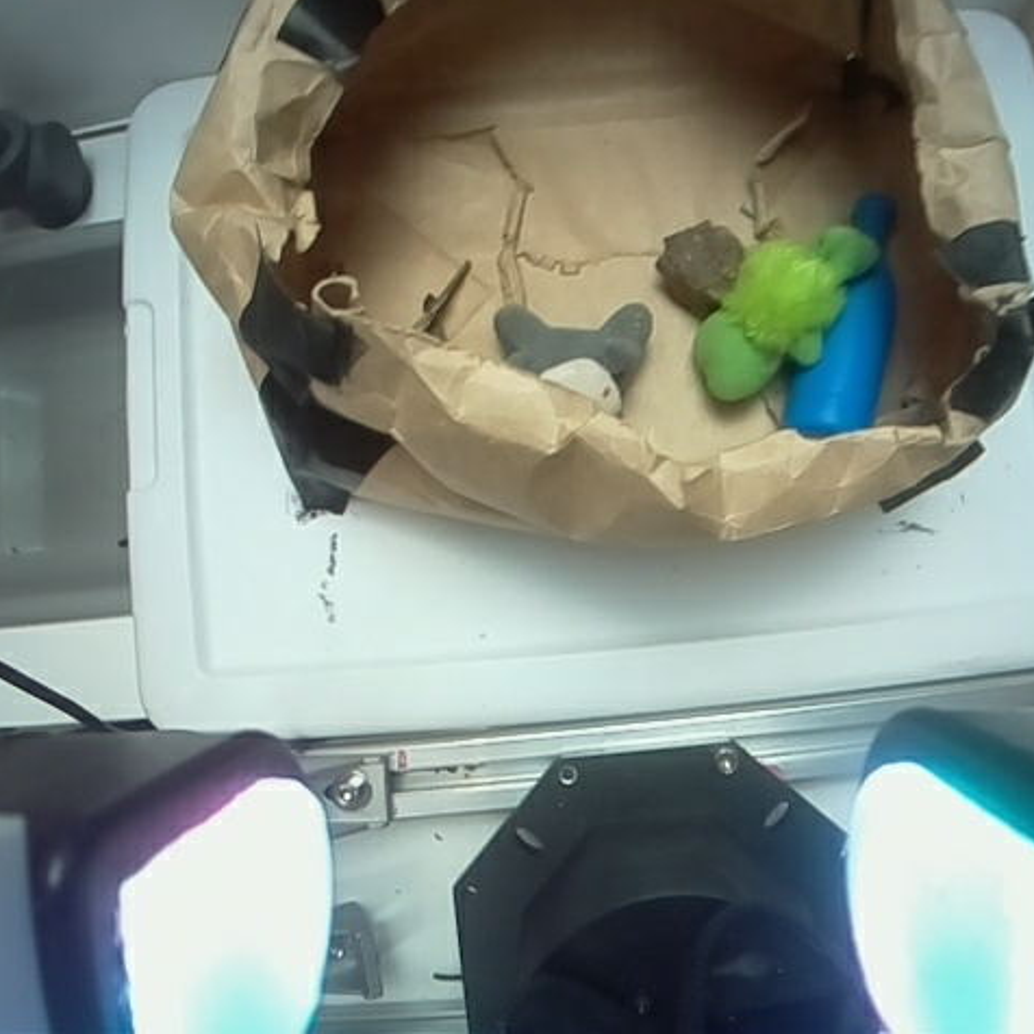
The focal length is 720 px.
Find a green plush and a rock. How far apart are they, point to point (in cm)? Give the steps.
Green plush: pixel (774, 309), depth ~ 25.5 cm
Rock: pixel (700, 259), depth ~ 27.8 cm
Offset across the image ~ 3.5 cm
Depth offset = 27.8 - 25.5 = 2.3 cm
Straight-line distance = sqrt(offset across the image**2 + depth offset**2) = sqrt(3.5**2 + 2.3**2) = 4.2 cm
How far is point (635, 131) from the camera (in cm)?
30.9
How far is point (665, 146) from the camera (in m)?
0.31
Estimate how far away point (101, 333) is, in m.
0.31
